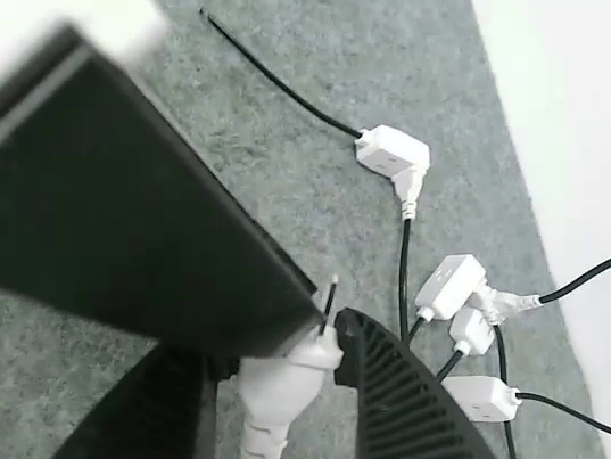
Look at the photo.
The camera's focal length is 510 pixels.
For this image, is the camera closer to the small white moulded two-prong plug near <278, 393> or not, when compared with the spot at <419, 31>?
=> Yes.
